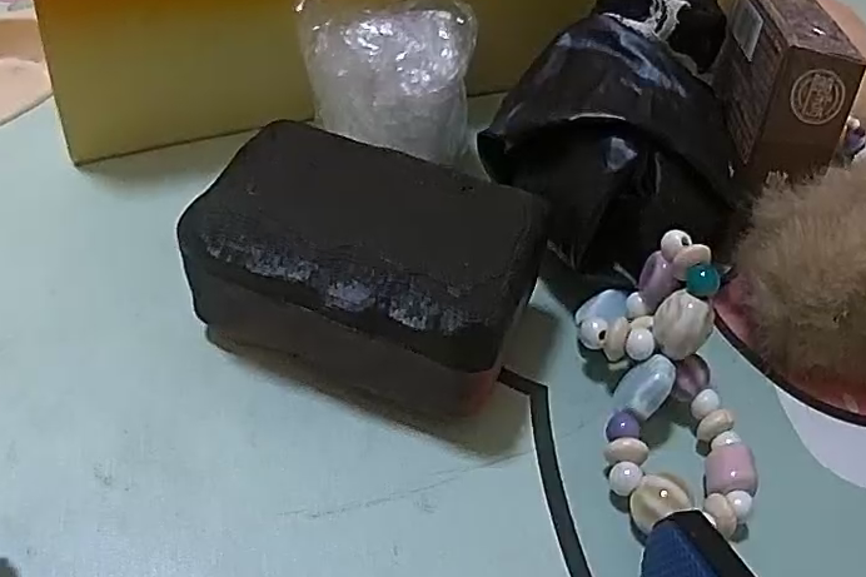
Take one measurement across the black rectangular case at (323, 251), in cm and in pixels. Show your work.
Actual size ~ 5.8 cm
Edge pixels: (191, 201), (516, 325)
Apparent size = sqrt((516 - 191)**2 + (325 - 201)**2) = 348 px
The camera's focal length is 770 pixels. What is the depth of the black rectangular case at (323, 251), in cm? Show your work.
Depth = focal length * actual size / apparent size = 770 * 5.8 / 348 = 12.8 cm
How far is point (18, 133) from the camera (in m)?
0.194
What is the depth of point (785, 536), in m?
0.113
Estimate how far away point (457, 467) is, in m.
0.125
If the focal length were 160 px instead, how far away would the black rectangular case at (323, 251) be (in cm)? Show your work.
Depth = focal length * actual size / apparent size = 160 * 5.8 / 348 = 2.7 cm
